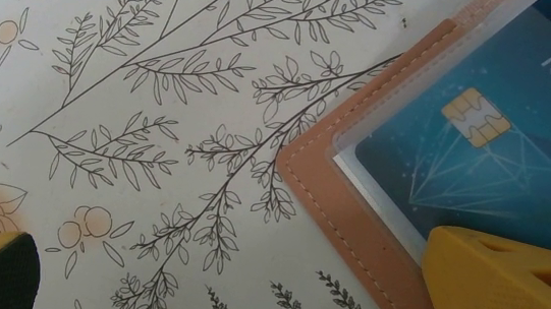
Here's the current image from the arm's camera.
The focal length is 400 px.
offset from gripper axis to the blue credit card @ [461, 159] (centimetres; use signs: + is right and up): (6, 2)
forward reach from the jaw tips to the blue credit card @ [461, 159] (centimetres): 1
